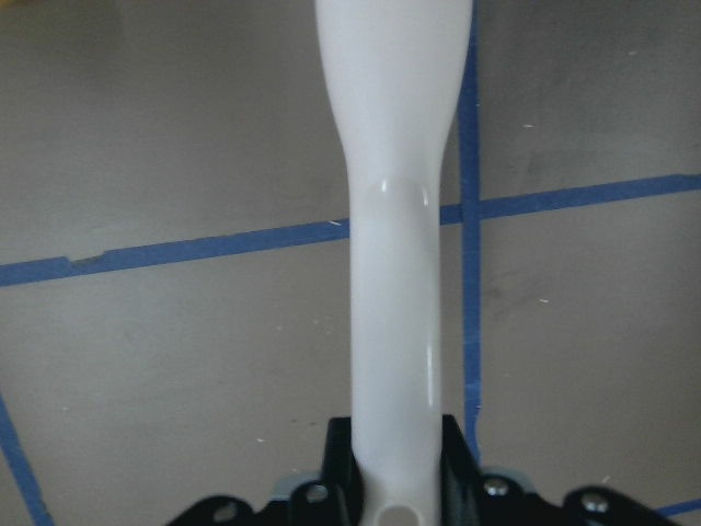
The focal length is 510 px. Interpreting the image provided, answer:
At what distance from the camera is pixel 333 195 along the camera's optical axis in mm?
232

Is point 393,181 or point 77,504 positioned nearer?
point 393,181

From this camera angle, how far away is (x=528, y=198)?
245mm

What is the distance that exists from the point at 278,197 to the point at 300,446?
0.14 meters

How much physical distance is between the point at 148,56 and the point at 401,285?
0.15 meters

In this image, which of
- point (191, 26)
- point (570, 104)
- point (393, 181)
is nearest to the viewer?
point (393, 181)

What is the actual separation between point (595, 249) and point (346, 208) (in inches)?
5.13

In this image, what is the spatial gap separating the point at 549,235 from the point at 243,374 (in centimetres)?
16.9

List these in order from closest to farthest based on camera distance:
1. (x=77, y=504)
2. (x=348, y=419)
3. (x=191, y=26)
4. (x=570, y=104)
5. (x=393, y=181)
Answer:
1. (x=393, y=181)
2. (x=348, y=419)
3. (x=191, y=26)
4. (x=570, y=104)
5. (x=77, y=504)

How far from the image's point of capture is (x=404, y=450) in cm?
12.8

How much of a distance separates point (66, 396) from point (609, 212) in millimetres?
285

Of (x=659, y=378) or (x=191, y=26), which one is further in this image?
(x=659, y=378)

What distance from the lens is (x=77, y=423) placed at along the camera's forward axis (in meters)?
0.26

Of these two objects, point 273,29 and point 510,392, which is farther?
point 510,392

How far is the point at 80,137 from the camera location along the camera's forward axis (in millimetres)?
209

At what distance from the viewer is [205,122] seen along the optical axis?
0.21 metres

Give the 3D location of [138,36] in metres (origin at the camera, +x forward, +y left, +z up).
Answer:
(0.199, 0.084, 0.090)

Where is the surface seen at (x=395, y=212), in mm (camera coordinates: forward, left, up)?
(127, -11, 13)

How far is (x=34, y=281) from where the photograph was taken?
0.23 m

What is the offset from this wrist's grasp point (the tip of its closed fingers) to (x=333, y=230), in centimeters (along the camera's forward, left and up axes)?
(7.8, 2.1, 7.4)

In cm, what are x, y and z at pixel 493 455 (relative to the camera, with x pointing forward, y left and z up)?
(30.1, -8.4, -11.3)

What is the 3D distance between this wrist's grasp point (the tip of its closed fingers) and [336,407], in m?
0.12

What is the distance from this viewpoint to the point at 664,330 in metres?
0.28

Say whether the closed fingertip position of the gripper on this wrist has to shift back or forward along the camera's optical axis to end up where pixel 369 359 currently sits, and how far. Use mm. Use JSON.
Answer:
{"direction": "back", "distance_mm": 31}

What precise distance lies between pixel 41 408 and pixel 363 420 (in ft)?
0.66

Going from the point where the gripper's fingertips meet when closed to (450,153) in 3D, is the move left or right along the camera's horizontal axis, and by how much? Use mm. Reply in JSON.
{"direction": "right", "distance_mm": 33}

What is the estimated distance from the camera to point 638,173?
247 mm
